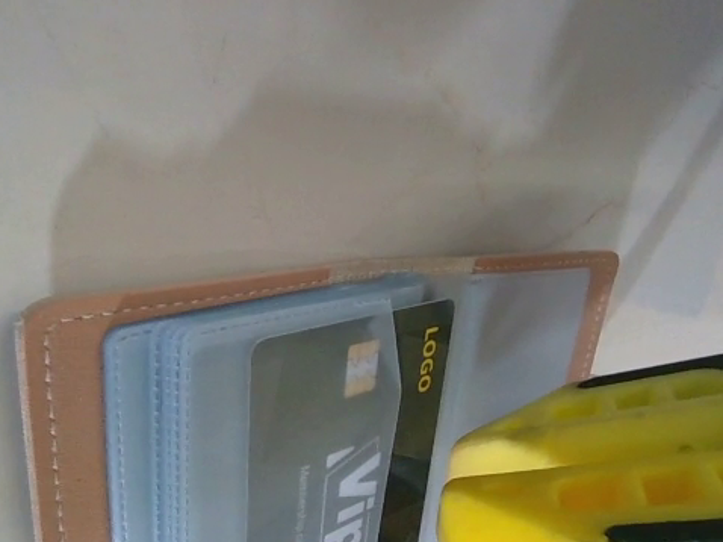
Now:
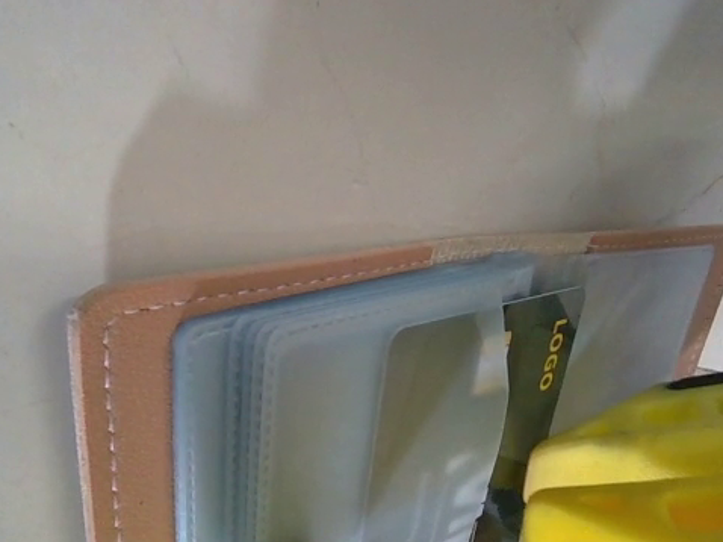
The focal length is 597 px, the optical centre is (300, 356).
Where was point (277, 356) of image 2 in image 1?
[189, 356]
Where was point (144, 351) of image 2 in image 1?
[78, 352]
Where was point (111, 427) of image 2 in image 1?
[51, 416]
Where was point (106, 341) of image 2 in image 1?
[47, 343]
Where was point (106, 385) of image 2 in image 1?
[47, 380]
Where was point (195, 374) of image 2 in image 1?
[121, 371]
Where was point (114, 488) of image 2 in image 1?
[55, 468]
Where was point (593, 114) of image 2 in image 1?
[471, 157]
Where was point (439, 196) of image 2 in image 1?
[334, 226]
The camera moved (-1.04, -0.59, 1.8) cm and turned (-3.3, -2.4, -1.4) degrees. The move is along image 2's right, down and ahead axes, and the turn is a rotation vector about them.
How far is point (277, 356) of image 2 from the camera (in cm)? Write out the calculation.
Match in image 1: (189, 356)
Lens distortion: small
With the camera's turn undone = (189, 356) rotated by (3.3, 2.4, 1.4) degrees = (215, 319)
Disparity in x = 215 - 277 = -62 px
Pixels from centre = 215 - 300 = -85 px
Depth = (focal length * move right - pixels from centre * move ahead) / disparity = (597 * (-1.04) - (-85) * 1.8) / (-62) = (-620.88 - (-153)) / (-62) = -467.88 / (-62) = 7.5 cm
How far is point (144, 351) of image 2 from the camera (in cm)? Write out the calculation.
Match in image 1: (78, 352)
Lens distortion: small
With the camera's turn undone = (78, 352) rotated by (3.3, 2.4, 1.4) degrees = (106, 313)
Disparity in x = 106 - 144 = -38 px
Pixels from centre = 106 - 300 = -194 px
Depth = (focal length * move right - pixels from centre * move ahead) / disparity = (597 * (-1.04) - (-194) * 1.8) / (-38) = (-620.88 - (-349.2)) / (-38) = -271.68 / (-38) = 7.1 cm
